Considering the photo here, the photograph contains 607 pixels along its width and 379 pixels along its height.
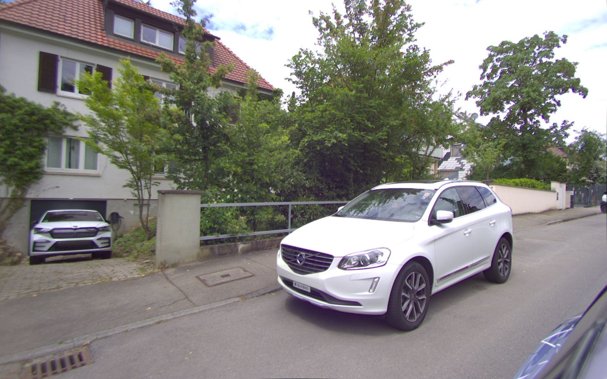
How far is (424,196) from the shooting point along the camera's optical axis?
4.34 metres

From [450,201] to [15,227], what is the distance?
1471 centimetres

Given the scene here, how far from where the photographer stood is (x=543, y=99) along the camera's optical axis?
19983 mm

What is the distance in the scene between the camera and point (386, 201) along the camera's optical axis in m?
5.69

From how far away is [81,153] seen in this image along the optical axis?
12994 millimetres

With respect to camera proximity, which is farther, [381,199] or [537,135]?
[537,135]

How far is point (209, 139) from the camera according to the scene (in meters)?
6.93

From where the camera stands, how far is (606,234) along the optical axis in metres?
10.7

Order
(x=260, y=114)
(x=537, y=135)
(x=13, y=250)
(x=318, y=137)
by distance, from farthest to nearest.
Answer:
(x=537, y=135) > (x=13, y=250) > (x=318, y=137) > (x=260, y=114)

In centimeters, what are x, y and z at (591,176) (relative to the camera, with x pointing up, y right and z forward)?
(104, 3407, 3654)

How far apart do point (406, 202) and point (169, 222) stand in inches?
165

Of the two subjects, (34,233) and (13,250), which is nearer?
(34,233)

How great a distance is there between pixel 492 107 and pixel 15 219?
2765cm

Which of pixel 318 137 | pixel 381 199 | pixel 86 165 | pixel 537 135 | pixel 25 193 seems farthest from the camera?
pixel 537 135

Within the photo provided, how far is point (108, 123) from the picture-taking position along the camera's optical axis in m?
9.23

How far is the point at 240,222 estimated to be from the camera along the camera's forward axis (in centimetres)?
671

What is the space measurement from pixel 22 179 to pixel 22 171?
0.29 metres

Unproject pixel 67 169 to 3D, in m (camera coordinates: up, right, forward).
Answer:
(0.64, -9.41, 12.70)

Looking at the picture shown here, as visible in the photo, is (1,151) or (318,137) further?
(1,151)

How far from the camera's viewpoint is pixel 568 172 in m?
38.3

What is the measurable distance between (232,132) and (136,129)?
189 inches

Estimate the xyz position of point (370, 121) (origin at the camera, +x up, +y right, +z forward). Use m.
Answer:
(1.88, 2.13, 9.50)

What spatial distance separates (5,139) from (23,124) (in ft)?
2.51
